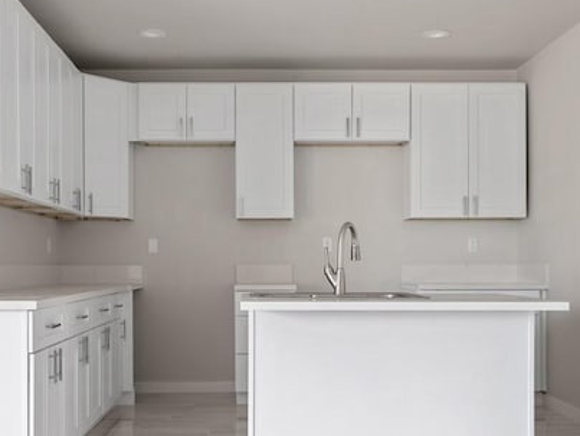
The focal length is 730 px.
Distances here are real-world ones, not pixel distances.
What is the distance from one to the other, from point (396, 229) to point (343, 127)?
961 millimetres

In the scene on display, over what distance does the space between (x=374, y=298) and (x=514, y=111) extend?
3.03 meters

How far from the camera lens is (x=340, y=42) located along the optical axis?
17.0 ft

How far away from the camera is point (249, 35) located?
5.00 m

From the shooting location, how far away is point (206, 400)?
5400 millimetres

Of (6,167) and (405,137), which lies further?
(405,137)

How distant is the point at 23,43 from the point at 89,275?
7.82 ft

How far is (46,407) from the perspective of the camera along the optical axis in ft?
10.4

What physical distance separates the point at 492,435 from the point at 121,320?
2849mm

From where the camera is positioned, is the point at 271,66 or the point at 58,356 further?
the point at 271,66

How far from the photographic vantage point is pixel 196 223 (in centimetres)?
585

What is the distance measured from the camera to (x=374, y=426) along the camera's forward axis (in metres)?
3.16

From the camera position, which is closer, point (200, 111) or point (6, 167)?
point (6, 167)

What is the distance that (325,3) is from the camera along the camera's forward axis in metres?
4.42

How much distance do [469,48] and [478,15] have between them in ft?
2.30

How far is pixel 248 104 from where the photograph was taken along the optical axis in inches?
219

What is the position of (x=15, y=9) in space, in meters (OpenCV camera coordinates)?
(-1.39, -1.05, 3.69)

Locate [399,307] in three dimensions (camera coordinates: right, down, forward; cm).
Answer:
(46, 38, 307)

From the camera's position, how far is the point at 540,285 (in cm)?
527

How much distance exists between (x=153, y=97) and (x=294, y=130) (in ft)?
3.61

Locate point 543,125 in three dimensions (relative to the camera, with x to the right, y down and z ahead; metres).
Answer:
(1.85, -0.67, 5.44)
